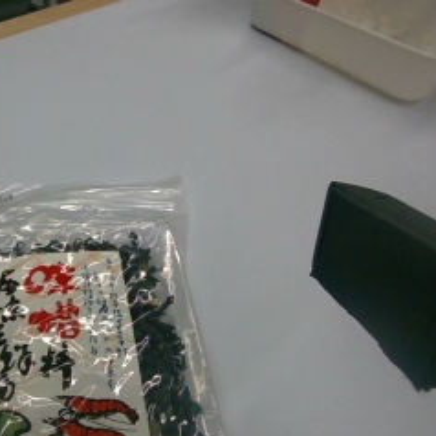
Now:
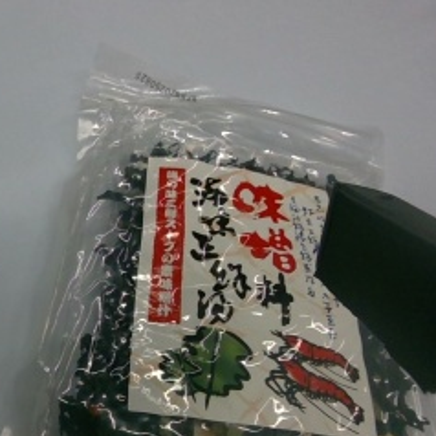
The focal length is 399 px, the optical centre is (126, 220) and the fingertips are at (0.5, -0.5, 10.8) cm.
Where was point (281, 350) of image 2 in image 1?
[60, 414]
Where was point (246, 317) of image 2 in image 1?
[27, 392]
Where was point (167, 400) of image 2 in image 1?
out of view
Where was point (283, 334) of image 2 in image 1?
[62, 398]
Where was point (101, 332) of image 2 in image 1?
out of view
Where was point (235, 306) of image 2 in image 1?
[17, 384]
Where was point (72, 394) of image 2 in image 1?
out of view
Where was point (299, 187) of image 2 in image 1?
[91, 255]
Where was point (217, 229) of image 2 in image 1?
[7, 316]
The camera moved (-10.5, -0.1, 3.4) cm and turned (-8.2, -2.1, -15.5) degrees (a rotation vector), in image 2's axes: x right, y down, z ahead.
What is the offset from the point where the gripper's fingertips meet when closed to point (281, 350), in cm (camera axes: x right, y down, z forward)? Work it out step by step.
In image 1: (60, 414)
Lens distortion: small
Without the rotation = (60, 414) rotated by (8.2, 2.1, 15.5) degrees = (39, 326)
Shift in x = 39 − 281 = -242 px
Pixels from centre = 39 − 126 = -87 px
Depth = (focal length × move right − pixels from centre × move ahead) / shift = (399 × (-10.5) − (-87) × 3.4) / (-242) = (-4189.5 − (-295.8)) / (-242) = -3893.7 / (-242) = 16.1 cm
Right of the camera = (x − centre x) × depth / focal length = (281 − 126) × 16.1 / 399 = 6.3 cm
Down from the camera = (y − centre y) × depth / focal length = (350 − 220) × 16.1 / 399 = 5.2 cm
From the fingertips = (right, down, depth) − fingertips = (6.3, 5.2, 16.1) − (0.5, -0.5, 10.8) = (5.8, 5.7, 5.3) cm
Between the fingers? no
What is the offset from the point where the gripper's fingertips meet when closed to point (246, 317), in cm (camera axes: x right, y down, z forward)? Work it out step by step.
In image 1: (27, 392)
Lens distortion: small
Without the rotation = (27, 392) rotated by (8.2, 2.1, 15.5) degrees = (14, 299)
Shift in x = 14 − 246 = -232 px
Pixels from centre = 14 − 126 = -112 px
Depth = (focal length × move right − pixels from centre × move ahead) / shift = (399 × (-10.5) − (-112) × 3.4) / (-232) = (-4189.5 − (-380.8)) / (-232) = -3808.7 / (-232) = 16.4 cm
Right of the camera = (x − centre x) × depth / focal length = (246 − 126) × 16.4 / 399 = 4.9 cm
Down from the camera = (y − centre y) × depth / focal length = (317 − 220) × 16.4 / 399 = 4.0 cm
From the fingertips = (right, down, depth) − fingertips = (4.9, 4.0, 16.4) − (0.5, -0.5, 10.8) = (4.4, 4.5, 5.6) cm
Between the fingers? no
